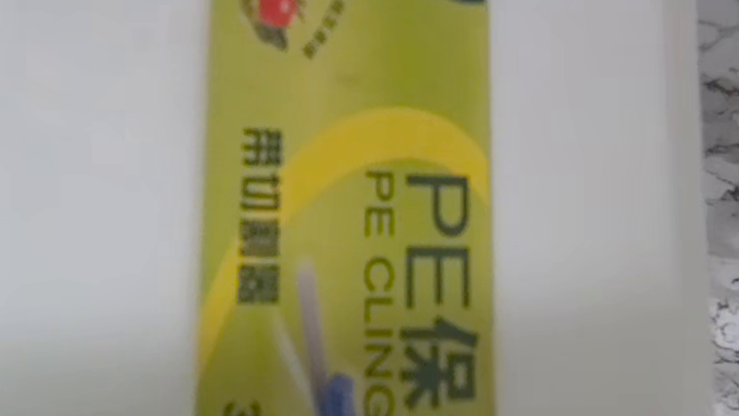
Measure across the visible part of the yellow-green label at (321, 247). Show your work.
Actual span ~ 3.1 cm
Edge pixels: (203, 247), (491, 247)
Span in pixels = 491 - 203 = 288 px
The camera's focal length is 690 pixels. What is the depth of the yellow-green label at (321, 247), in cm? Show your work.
Distance = focal length * actual span / span in pixels = 690 * 3.1 / 288 = 7.4 cm
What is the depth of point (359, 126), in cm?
7.6
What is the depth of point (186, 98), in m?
0.075
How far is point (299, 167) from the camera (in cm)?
7.4
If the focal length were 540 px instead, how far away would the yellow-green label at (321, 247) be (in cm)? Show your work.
Distance = focal length * actual span / span in pixels = 540 * 3.1 / 288 = 5.8 cm
